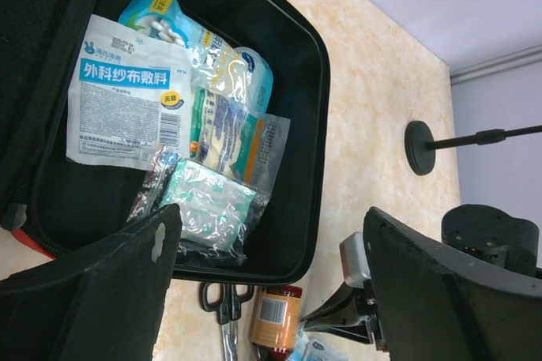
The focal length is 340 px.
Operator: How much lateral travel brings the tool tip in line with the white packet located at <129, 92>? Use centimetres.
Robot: The left-right offset of the white packet located at <129, 92> with respect to the end effector is 11.1 cm to the left.
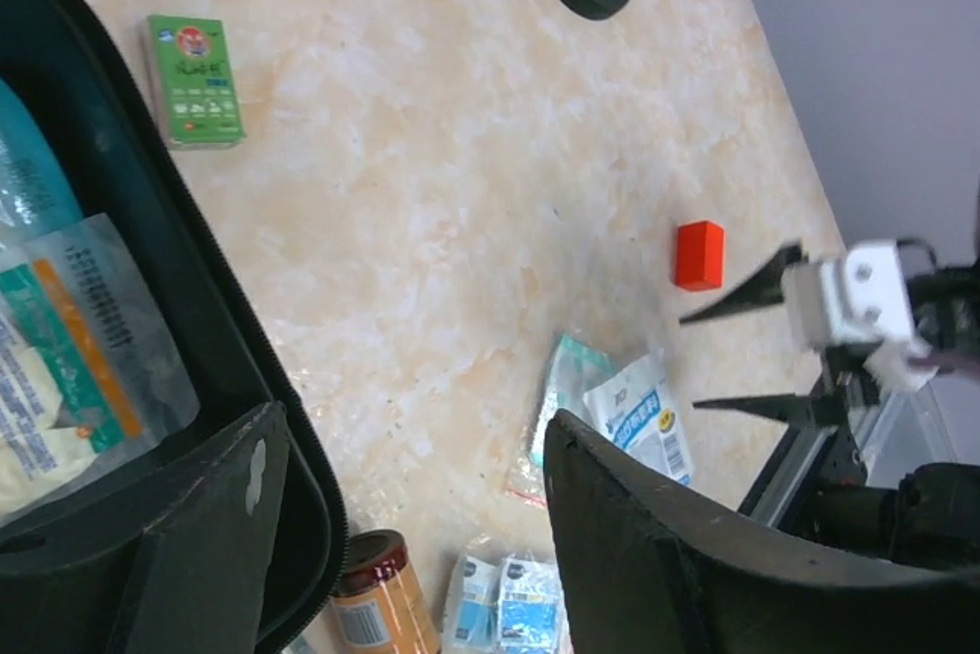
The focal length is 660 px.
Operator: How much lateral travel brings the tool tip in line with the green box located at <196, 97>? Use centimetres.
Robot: The left-right offset of the green box with respect to the end effector is 9.9 cm to the left.
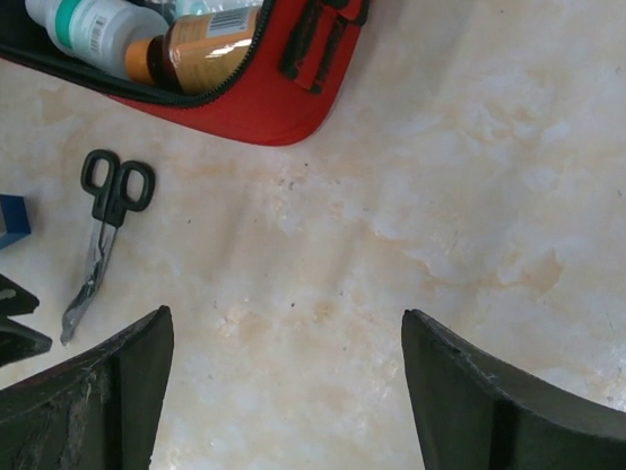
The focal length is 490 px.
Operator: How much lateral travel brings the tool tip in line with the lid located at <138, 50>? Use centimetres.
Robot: The left-right offset of the lid located at <138, 50> with respect to the end effector is 8.5 cm to the left.
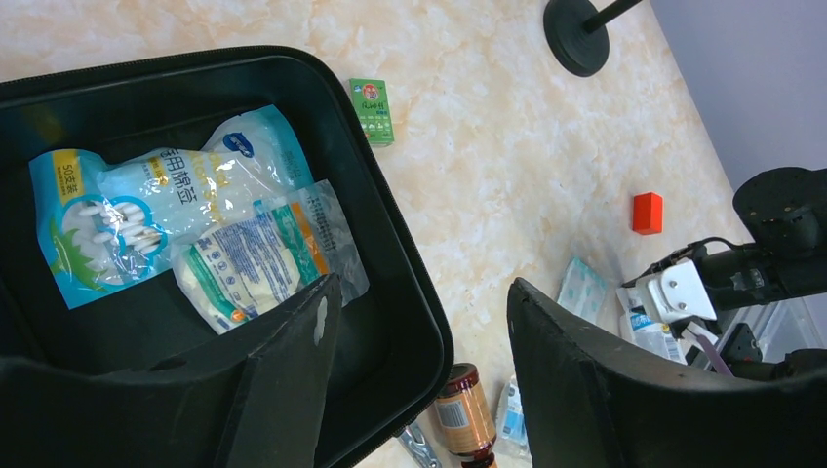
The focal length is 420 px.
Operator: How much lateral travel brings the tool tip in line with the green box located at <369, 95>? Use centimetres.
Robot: The left-right offset of the green box with respect to the end effector is 4.5 cm to the left.
